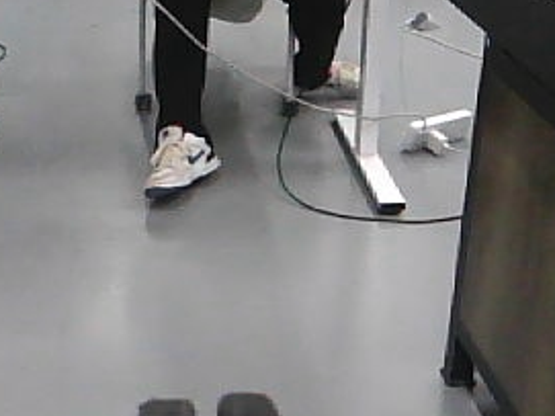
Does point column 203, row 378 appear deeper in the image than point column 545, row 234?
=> Yes
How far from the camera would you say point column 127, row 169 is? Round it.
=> 2.6 m
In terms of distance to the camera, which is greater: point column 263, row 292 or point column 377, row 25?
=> Point column 377, row 25
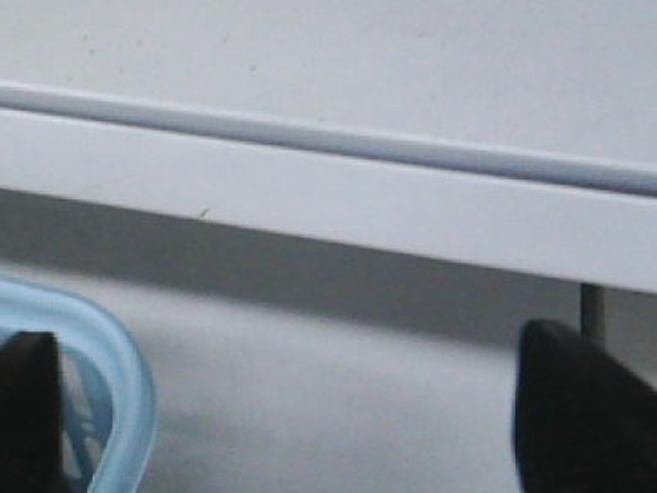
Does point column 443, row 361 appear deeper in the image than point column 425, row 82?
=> Yes
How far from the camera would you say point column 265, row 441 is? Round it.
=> 0.5 m
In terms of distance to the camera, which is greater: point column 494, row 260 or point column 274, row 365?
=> Point column 274, row 365
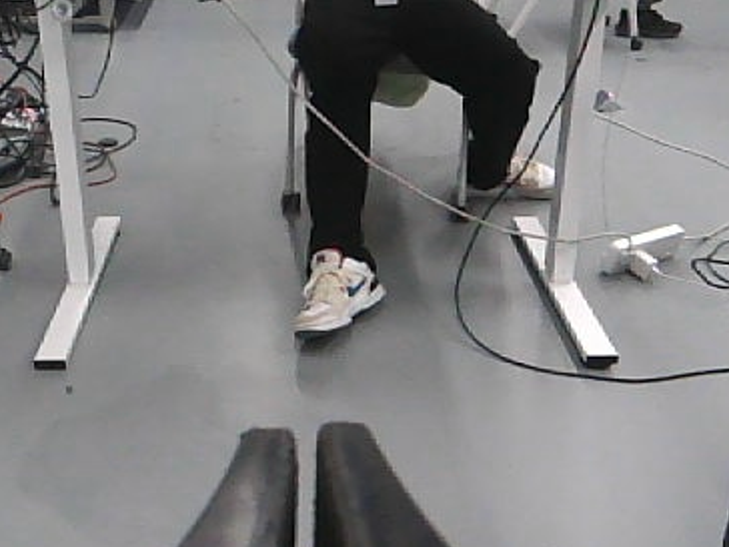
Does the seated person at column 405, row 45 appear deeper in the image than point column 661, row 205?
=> No
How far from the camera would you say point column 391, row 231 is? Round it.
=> 2.4 m
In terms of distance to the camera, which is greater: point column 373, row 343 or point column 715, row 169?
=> Point column 715, row 169
